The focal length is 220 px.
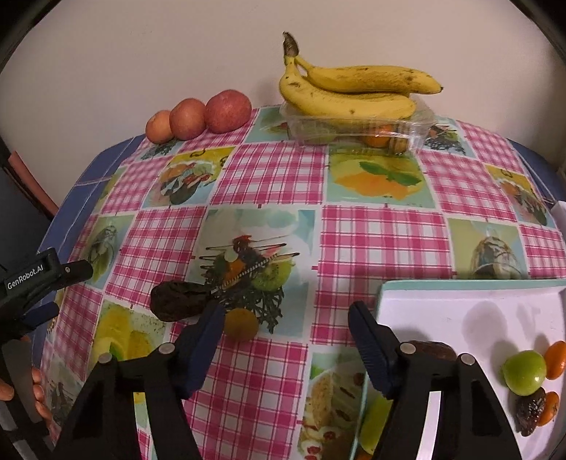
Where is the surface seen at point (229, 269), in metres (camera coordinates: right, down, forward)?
(-0.048, 0.035, 0.196)

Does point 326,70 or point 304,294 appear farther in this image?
point 326,70

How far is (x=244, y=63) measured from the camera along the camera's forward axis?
0.32 m

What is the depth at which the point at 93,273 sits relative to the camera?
22.6cm

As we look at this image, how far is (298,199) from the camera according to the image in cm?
22.2

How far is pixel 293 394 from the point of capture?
0.13 m

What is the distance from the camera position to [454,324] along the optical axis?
12.9 cm

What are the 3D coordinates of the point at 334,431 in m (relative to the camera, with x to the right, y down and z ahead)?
(0.036, 0.141, 0.107)

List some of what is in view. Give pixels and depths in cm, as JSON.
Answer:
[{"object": "white tray", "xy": [467, 305], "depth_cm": 13.3}, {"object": "dark wrinkled fruit", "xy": [180, 301], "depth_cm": 16.1}, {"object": "counter", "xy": [359, 244], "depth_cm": 18.6}]

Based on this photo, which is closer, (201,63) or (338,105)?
(338,105)

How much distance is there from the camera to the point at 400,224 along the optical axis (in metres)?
0.18

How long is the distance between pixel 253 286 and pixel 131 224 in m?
0.21

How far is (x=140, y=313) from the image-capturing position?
18.4cm

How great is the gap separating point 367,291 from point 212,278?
13.6 centimetres

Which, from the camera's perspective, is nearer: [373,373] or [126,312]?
[373,373]

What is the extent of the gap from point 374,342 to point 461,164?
293 millimetres

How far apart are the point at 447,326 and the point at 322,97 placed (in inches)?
9.95

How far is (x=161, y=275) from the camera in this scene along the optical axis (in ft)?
0.68
